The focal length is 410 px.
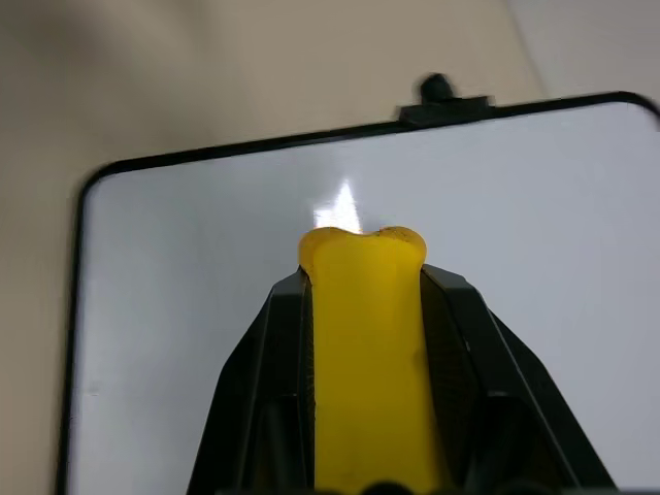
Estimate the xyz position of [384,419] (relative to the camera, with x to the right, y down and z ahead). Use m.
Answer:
(0.011, 0.032, 0.077)

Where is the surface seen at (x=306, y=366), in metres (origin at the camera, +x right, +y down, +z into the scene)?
(-0.003, 0.021, 0.073)

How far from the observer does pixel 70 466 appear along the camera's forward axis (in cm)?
9.8

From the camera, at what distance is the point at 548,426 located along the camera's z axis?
5.9cm

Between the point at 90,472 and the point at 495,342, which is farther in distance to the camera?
the point at 90,472

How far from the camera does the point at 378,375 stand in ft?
0.266

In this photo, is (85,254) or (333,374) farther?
(85,254)

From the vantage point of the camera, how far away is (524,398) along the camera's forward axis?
6.2 cm

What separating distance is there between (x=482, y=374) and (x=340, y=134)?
94 mm

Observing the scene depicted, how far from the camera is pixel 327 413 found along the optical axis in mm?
77

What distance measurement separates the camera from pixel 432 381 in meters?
0.080

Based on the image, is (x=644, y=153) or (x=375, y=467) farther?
(x=644, y=153)

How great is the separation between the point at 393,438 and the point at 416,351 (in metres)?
0.018

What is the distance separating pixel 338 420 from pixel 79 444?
0.070 metres

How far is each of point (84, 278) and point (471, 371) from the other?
10.4 centimetres

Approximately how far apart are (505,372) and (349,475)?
34 mm

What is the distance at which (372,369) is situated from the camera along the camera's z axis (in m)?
0.082

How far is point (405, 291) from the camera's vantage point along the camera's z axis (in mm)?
92

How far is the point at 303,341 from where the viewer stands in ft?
0.249

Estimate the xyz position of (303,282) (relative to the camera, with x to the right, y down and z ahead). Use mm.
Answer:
(-5, 8, 92)
